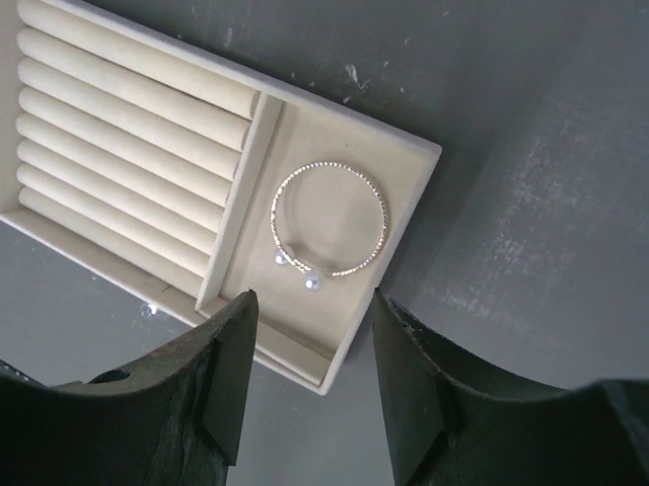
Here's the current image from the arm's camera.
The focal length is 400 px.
Measured from the camera, the farther of point 34,86 and point 112,284 is point 112,284.
Comparing point 409,420 with point 126,383, the nearer to the camera is point 126,383.
Of point 177,168 and point 565,152, the camera is closer to point 565,152.
The distance between the lens and point 528,103 is 6.3 inches.
